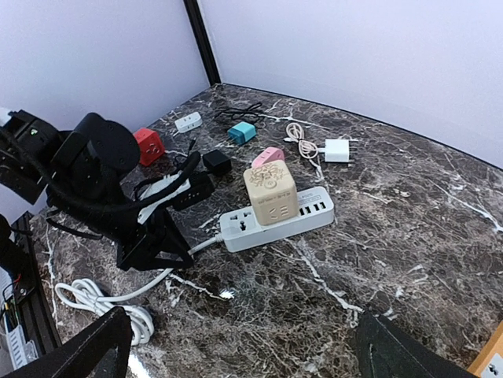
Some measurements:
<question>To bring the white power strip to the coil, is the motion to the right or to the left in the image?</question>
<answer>left</answer>
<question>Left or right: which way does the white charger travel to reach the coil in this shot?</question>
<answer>left</answer>
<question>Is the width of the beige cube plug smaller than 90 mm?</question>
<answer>yes</answer>
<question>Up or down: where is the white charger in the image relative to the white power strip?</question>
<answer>up</answer>
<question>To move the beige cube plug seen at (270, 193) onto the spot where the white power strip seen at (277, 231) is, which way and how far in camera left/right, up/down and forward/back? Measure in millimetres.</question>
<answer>right 12 / down 52 / forward 35</answer>
